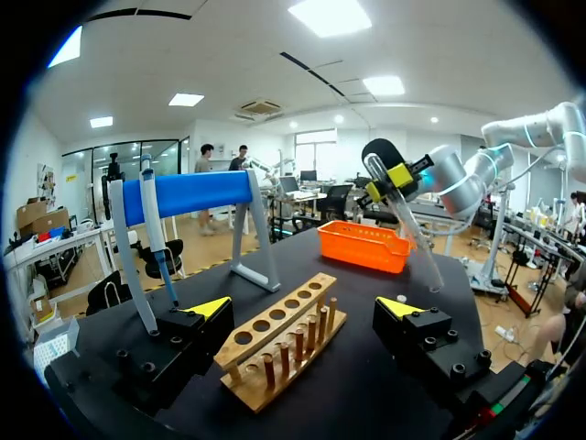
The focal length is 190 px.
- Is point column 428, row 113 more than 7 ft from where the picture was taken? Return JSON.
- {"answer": true}
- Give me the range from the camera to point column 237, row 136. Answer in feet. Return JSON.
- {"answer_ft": 15.6}
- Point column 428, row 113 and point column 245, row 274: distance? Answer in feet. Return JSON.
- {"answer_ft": 14.5}
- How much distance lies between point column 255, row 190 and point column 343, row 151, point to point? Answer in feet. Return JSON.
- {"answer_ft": 18.4}
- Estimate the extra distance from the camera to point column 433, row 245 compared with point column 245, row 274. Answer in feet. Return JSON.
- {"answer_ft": 5.1}
